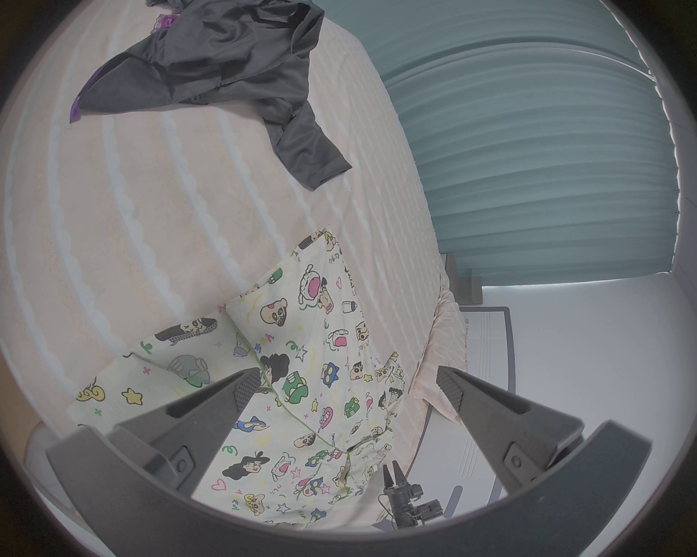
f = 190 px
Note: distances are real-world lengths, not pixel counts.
How far from point column 308, row 234 is point column 420, row 120? Round it. Reply in plain English.
My estimate is 134 cm.

Give me the direct distance from point column 407, row 111 to point column 451, row 289. Round it. Reply in plain English.
Best guess: 136 cm.

Give me the range from the camera to point column 451, row 289. Round it. Reply in plain English.
That's 138 cm.

From where this photo was taken, how far away is point column 407, row 111? Round it. Reply in plain English.
Looks like 99 cm.

Checking: how far is point column 437, row 203 from my camera right now? Round it. Reply in plain English.
Looks like 128 cm.

Please determine how far apart point column 318, row 289 and point column 437, row 203 are. Round it. Reply in plain English.
Somewhere around 136 cm.

How far off is point column 321, row 308 from whoever took this picture? Round it. Reply in plain English.
It's 31 cm away.

Please report the distance between the lens and point column 308, row 234. Round it. Reply in plain English.
Its depth is about 30 cm.

